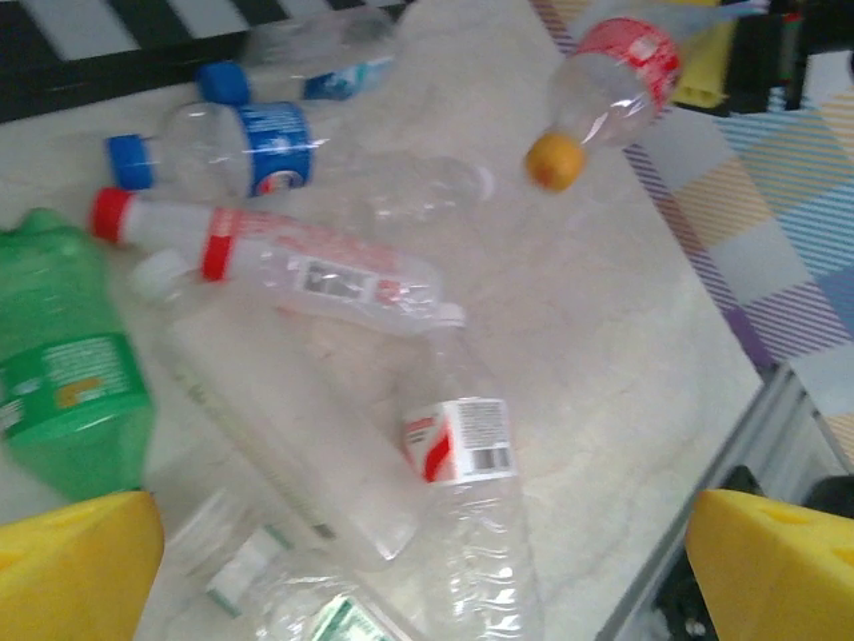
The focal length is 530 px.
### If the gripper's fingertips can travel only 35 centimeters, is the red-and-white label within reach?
yes

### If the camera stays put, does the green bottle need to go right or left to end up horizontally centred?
right

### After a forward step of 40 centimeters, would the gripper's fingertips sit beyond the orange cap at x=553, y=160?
yes

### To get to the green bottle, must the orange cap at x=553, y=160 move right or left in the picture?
left

